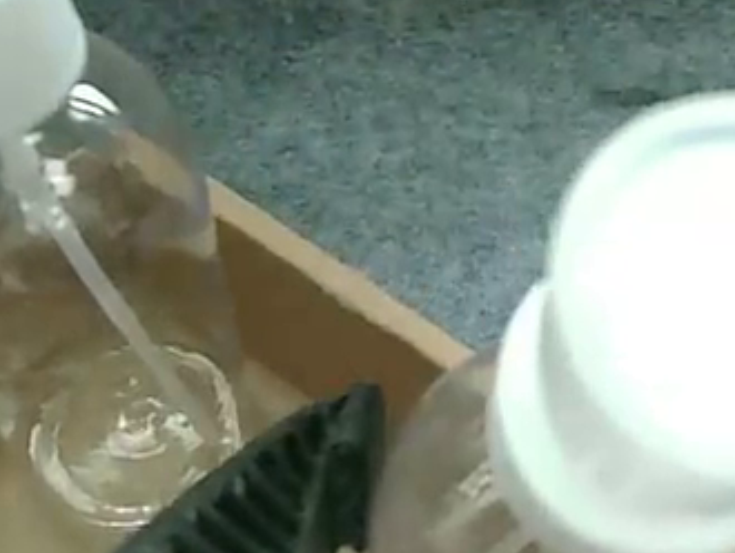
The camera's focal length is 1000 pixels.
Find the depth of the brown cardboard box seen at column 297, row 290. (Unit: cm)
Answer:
Around 17.4cm
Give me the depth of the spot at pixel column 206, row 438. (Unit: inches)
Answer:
Around 7.4in
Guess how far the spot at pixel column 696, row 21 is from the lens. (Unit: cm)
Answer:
Around 26.1cm
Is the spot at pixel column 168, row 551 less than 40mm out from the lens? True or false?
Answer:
False
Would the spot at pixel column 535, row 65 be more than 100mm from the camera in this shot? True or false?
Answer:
True
